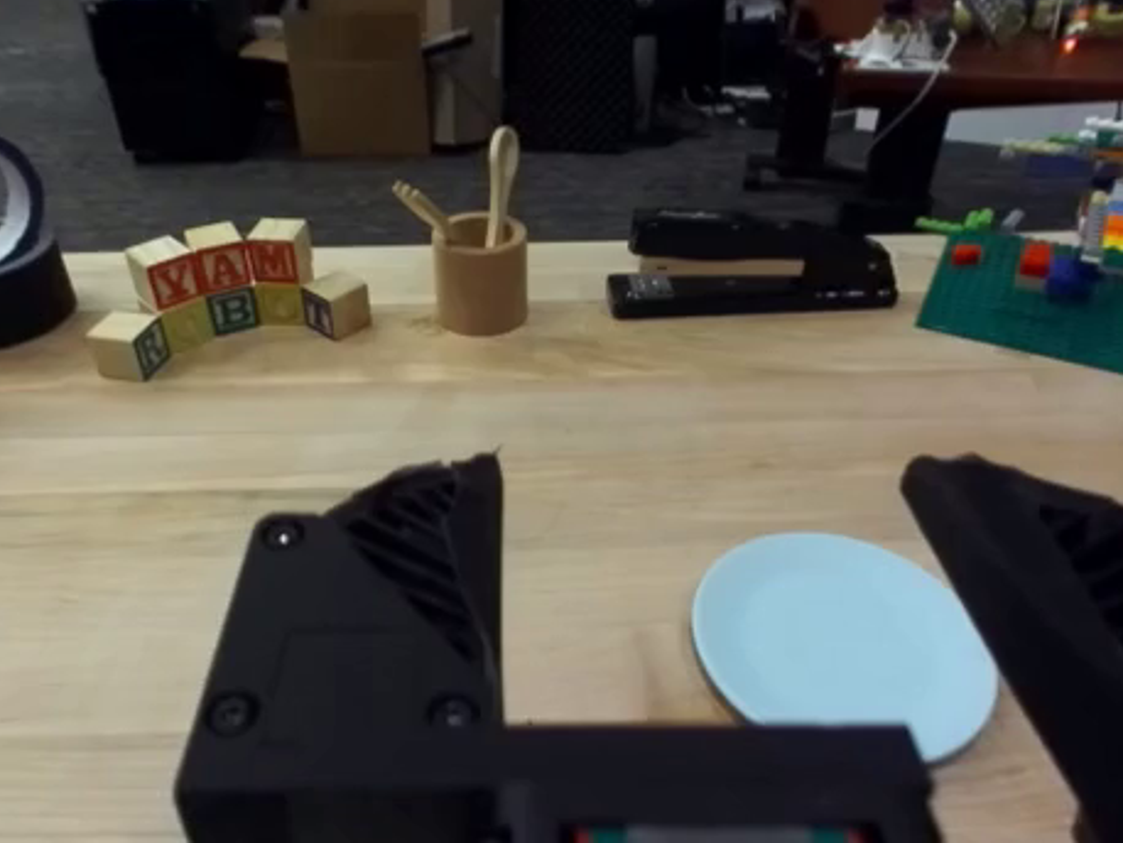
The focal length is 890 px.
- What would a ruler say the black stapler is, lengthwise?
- 16.0 centimeters
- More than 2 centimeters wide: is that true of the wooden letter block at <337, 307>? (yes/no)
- yes
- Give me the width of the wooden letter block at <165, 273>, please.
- 3.6 centimeters
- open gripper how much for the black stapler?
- 6.0 centimeters
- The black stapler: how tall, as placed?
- 5.9 centimeters
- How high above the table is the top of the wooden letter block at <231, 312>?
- 2.5 centimeters
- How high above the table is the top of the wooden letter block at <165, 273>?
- 6.1 centimeters
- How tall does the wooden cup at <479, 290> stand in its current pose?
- 5.5 centimeters
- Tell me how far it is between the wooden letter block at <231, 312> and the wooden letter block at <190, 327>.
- 2.7 centimeters
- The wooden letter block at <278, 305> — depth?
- 56.7 centimeters
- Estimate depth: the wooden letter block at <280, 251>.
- 54.5 centimeters
